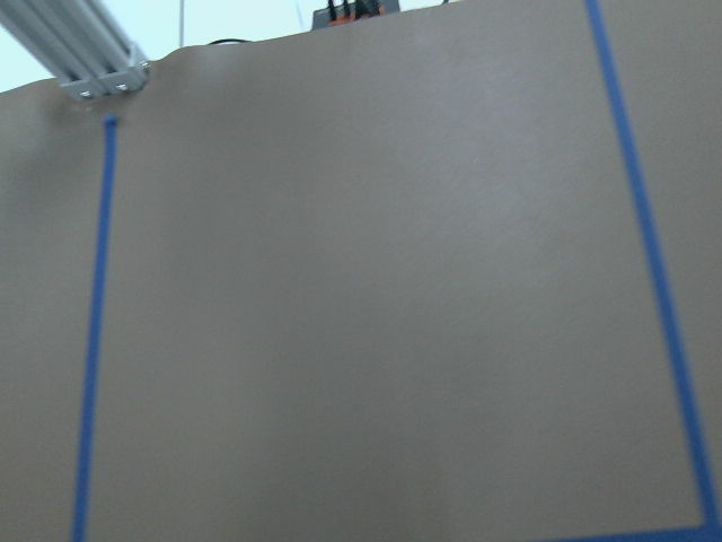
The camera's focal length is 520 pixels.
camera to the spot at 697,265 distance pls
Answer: About 33.1 centimeters.
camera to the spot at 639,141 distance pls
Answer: About 36.0 centimeters.
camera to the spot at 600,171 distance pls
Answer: About 35.8 centimeters.
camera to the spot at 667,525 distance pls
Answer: About 29.5 centimeters.
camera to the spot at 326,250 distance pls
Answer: About 37.7 centimeters.
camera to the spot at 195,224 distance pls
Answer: About 40.1 centimeters.
